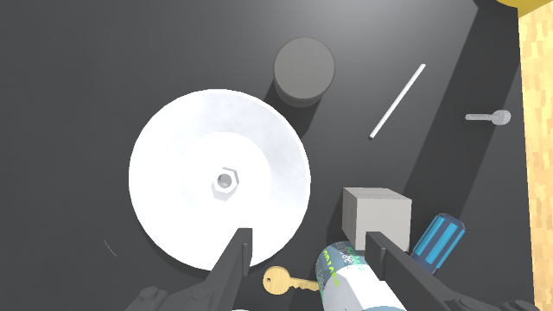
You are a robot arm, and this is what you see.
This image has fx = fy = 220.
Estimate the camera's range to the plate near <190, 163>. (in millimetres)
197
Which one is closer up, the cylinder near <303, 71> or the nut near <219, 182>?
cylinder
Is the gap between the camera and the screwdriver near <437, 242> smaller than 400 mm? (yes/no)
yes
